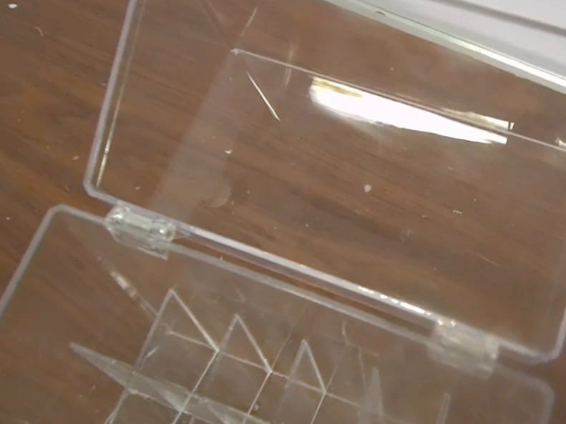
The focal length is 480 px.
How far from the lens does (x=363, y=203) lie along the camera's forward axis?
12.35 inches

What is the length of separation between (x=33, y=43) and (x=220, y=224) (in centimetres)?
23.5

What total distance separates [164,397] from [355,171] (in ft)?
0.553

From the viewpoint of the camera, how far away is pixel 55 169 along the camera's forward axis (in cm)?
36.9

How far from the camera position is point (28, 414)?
0.273 m

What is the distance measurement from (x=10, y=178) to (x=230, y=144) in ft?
0.438

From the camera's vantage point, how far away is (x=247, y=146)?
36.0 cm

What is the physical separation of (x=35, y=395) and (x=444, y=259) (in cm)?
21.9

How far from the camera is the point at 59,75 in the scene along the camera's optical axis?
0.425m

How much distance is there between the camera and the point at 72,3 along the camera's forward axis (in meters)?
0.482

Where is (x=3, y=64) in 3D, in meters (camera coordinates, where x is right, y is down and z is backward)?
(-0.196, -0.102, -0.439)

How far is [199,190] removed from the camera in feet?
1.125

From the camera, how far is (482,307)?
0.836ft

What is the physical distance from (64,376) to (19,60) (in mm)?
257

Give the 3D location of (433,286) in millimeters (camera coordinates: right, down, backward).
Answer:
(89, 41, -269)

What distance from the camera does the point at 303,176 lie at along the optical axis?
1.103 feet

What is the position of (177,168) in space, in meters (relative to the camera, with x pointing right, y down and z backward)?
(-0.064, -0.027, -0.357)
